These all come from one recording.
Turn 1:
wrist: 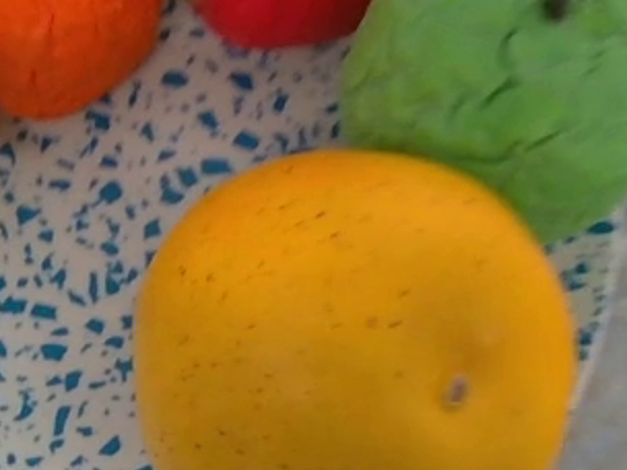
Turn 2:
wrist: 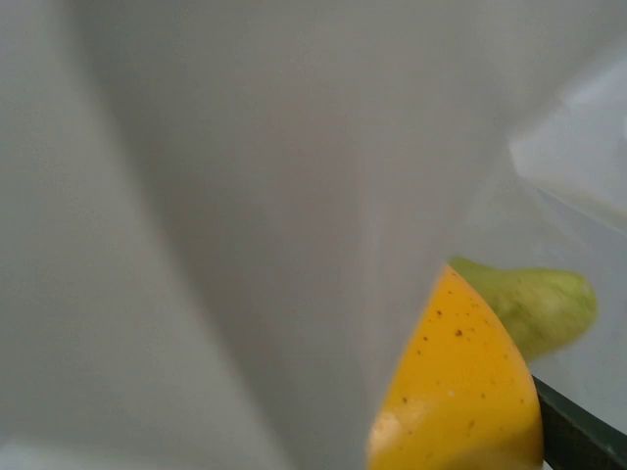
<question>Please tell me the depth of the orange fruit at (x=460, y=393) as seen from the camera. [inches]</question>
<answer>I'd estimate 3.3in.</answer>
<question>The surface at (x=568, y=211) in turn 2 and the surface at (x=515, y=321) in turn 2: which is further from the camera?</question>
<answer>The surface at (x=568, y=211) in turn 2, it's more distant.</answer>
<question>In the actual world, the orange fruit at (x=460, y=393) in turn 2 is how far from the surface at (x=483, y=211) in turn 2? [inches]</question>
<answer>Looks like 11.8in.</answer>
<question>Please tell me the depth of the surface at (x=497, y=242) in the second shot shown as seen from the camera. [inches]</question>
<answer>I'd estimate 13.2in.</answer>
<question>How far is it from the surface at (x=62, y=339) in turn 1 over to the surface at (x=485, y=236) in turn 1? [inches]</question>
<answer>approx 4.2in</answer>
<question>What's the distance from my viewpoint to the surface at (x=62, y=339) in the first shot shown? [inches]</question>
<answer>It's 7.3in away.</answer>
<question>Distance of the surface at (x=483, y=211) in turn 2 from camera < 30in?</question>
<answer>yes</answer>
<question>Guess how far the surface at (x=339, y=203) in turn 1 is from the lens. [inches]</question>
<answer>Maybe 5.0in.</answer>
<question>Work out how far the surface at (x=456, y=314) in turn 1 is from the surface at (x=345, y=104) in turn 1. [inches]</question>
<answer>About 2.6in.</answer>
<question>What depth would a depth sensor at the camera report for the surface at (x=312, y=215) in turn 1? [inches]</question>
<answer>Its depth is about 4.9in.</answer>
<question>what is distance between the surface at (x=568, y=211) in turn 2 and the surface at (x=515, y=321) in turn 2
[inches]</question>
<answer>Looks like 8.8in.</answer>
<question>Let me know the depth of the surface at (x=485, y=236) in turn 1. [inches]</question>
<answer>That's 5.0in.</answer>
